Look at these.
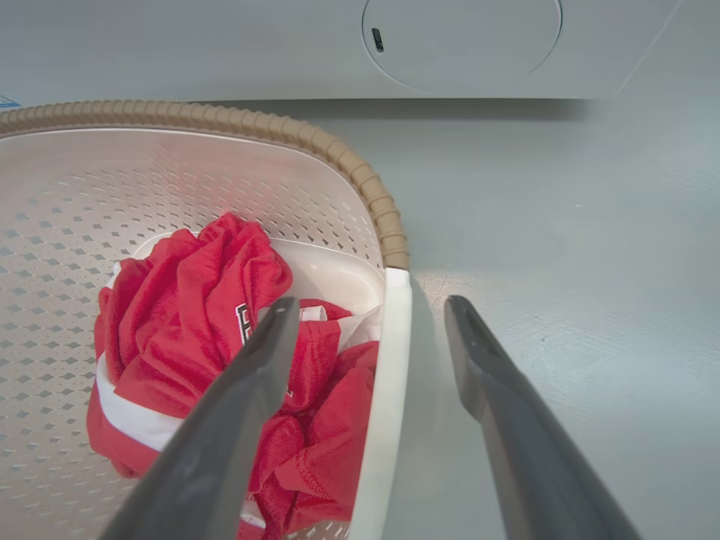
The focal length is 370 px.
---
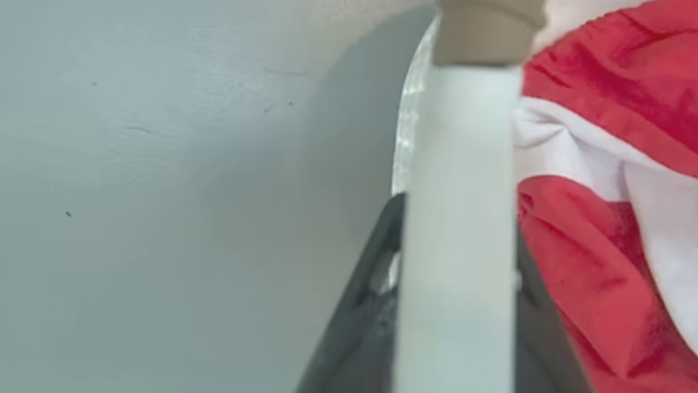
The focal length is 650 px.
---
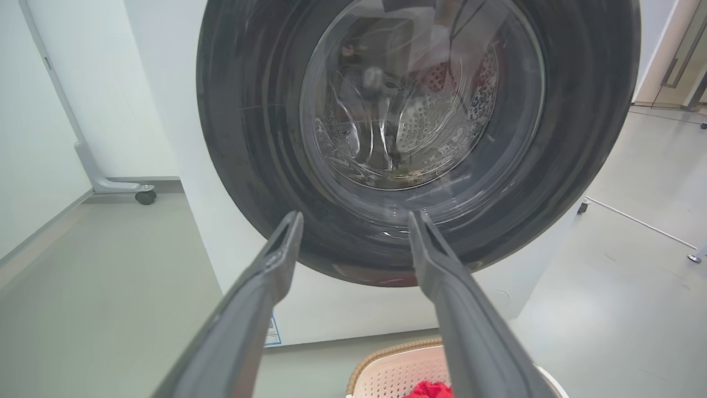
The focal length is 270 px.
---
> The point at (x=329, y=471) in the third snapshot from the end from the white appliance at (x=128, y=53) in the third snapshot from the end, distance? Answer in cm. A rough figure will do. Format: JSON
{"value_cm": 34}
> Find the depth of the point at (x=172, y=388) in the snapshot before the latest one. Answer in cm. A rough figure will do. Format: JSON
{"value_cm": 25}
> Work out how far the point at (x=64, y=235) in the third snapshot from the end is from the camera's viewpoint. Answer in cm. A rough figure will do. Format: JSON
{"value_cm": 27}
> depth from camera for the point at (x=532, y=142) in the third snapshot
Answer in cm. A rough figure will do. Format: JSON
{"value_cm": 36}
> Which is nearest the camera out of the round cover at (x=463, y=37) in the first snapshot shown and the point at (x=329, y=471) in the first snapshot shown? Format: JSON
{"value": "point at (x=329, y=471) in the first snapshot shown"}
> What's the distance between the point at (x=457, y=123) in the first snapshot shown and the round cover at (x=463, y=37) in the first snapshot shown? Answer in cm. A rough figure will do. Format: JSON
{"value_cm": 9}
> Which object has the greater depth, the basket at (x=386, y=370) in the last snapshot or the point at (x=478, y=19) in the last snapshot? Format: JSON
{"value": "basket at (x=386, y=370) in the last snapshot"}
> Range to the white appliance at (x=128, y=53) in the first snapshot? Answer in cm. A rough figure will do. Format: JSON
{"value_cm": 30}
